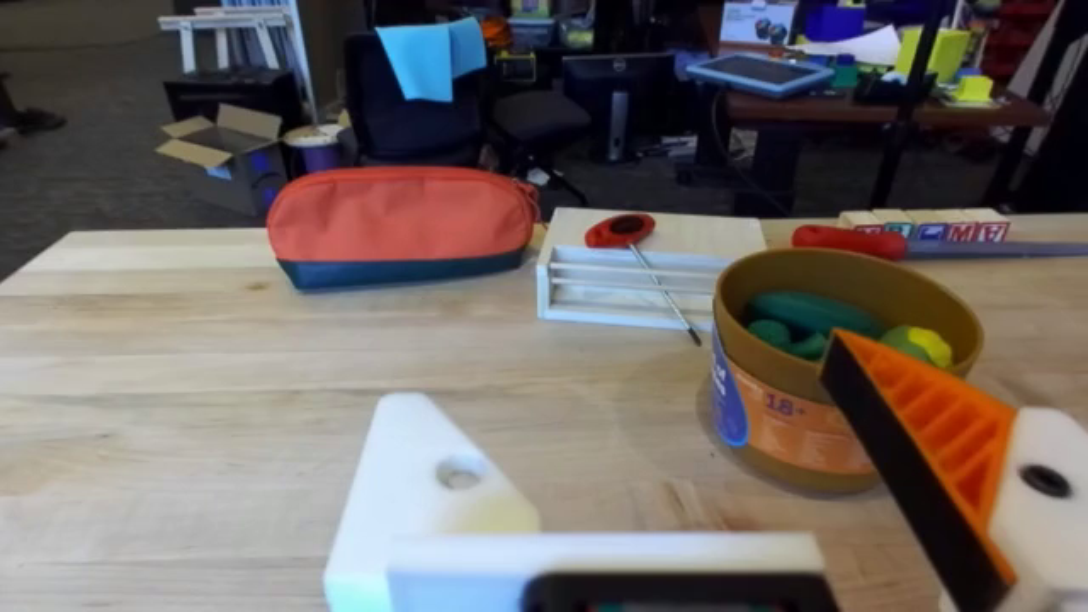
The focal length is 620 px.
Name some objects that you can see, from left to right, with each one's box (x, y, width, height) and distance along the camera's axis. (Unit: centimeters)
- cardboard box: [156, 104, 131, 112], 274.3 cm
- red pencil case: [267, 167, 272, 124], 54.8 cm
- black office chair: [342, 32, 142, 135], 204.1 cm
- light blue cloth: [376, 17, 110, 85], 187.3 cm
- black office chair: [490, 90, 102, 117], 241.6 cm
- white wooden box: [537, 207, 230, 125], 52.1 cm
- black computer monitor: [563, 53, 114, 110], 305.9 cm
- red screwdriver: [585, 214, 117, 133], 51.3 cm
- brown plastic bucket: [712, 248, 271, 245], 34.0 cm
- green toy: [746, 320, 46, 30], 35.6 cm
- green toy: [748, 291, 138, 47], 39.3 cm
- green toy: [785, 333, 43, 27], 35.7 cm
- red screwdriver: [792, 224, 296, 36], 58.3 cm
- green toy: [881, 325, 71, 44], 30.8 cm

